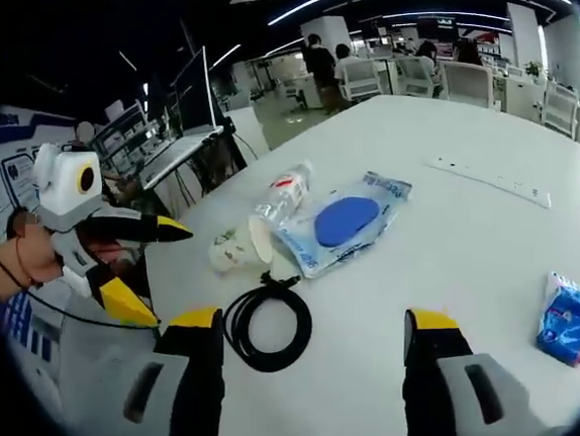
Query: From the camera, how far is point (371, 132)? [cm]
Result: 54.5 centimetres or so.
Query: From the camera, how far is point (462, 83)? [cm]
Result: 98.6 centimetres or so.
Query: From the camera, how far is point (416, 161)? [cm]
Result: 37.4 centimetres or so.
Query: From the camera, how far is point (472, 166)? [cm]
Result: 30.2 centimetres or so.
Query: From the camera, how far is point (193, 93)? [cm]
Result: 51.5 centimetres or so.
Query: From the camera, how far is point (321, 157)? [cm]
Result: 51.2 centimetres or so.
